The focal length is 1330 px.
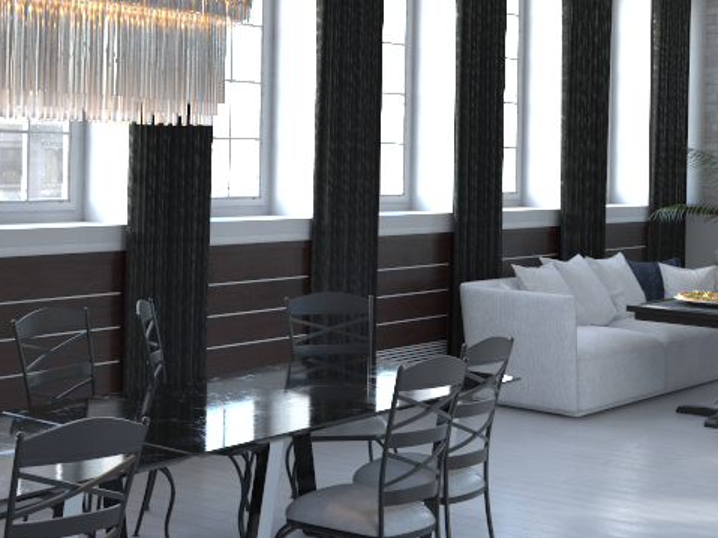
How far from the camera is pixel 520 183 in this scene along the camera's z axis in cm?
1063

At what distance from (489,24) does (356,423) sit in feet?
14.1

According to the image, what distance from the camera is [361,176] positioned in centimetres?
825

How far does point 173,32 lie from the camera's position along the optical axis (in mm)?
4206

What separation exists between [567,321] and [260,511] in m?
4.31

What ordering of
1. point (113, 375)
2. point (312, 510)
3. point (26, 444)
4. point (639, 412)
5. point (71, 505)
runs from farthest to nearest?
point (639, 412) → point (113, 375) → point (312, 510) → point (71, 505) → point (26, 444)

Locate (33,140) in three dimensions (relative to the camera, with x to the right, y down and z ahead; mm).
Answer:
(-1660, -652, 6648)

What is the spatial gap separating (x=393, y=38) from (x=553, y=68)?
70.5 inches

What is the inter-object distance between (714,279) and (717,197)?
1265 mm

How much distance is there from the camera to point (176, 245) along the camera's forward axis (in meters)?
6.96

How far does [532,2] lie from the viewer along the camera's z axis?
10.5 meters

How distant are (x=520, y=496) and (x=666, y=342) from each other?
10.6 feet

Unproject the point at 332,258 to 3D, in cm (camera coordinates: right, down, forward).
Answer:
(-16, -7, 806)

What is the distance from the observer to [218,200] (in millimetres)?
7774

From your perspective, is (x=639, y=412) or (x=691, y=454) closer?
(x=691, y=454)

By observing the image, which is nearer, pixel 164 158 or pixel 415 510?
pixel 415 510

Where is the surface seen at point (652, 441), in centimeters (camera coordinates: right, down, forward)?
(165, 96, 793)

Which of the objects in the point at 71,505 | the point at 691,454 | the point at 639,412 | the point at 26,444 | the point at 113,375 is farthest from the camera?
the point at 639,412

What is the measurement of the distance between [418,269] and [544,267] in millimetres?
1015

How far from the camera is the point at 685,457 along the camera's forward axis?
24.7 feet

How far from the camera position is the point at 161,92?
4178 millimetres

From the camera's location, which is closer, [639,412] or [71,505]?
[71,505]

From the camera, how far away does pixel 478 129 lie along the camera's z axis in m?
9.30
